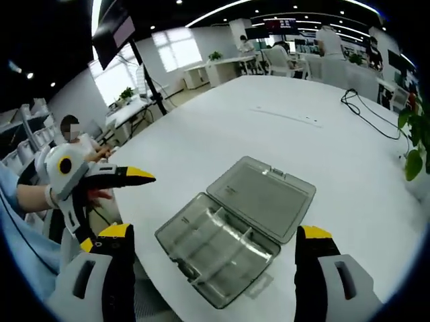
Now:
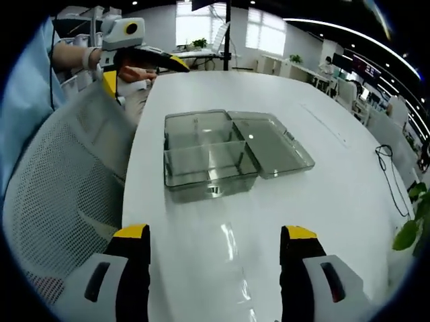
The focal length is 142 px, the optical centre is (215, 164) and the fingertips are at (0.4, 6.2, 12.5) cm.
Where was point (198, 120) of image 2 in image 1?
[187, 218]
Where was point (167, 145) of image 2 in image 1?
[188, 272]
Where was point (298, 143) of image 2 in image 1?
[290, 176]
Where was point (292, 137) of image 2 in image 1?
[280, 172]
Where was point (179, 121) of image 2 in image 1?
[172, 231]
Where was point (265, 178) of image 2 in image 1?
[286, 242]
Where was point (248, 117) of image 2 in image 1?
[227, 178]
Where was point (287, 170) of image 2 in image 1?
[298, 212]
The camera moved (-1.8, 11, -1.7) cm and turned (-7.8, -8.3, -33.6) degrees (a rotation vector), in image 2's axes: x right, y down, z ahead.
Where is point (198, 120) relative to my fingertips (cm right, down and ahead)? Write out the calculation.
Match in image 1: (187, 218)
Lens distortion: small
Without the rotation = (187, 218) rotated by (7.8, 8.3, 33.6) degrees = (189, 180)
Parallax in y = 180 - 120 = 60 px
Pixels from centre = 180 - 164 = 16 px
Depth = (focal length · move down - pixels from centre · move ahead) / parallax = (142 · 11 - 16 · (-1.7)) / 60 = (1562 - (-27.2)) / 60 = 1589.2 / 60 = 26.5 cm
Right of the camera ≈ -3.3 cm
Down from the camera ≈ -8.5 cm
From the fingertips = (right, down, depth) - fingertips = (-3.3, -8.5, 26.5) - (0.4, 6.2, 12.5) = (-3.7, -14.7, 14.0) cm
If I closed now, would that point be between the fingertips? no
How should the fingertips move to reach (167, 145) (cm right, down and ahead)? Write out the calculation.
Match in image 1: (188, 272)
Lens distortion: too large to triangulate
Estimated depth ≈ 20.1 cm
Right of the camera ≈ -7.1 cm
Down from the camera ≈ -2.7 cm
From the fingertips = (right, down, depth) - fingertips = (-7.1, -2.7, 20.1) - (0.4, 6.2, 12.5) = (-7.5, -8.9, 7.6) cm
If I closed now, would that point be between the fingertips? no
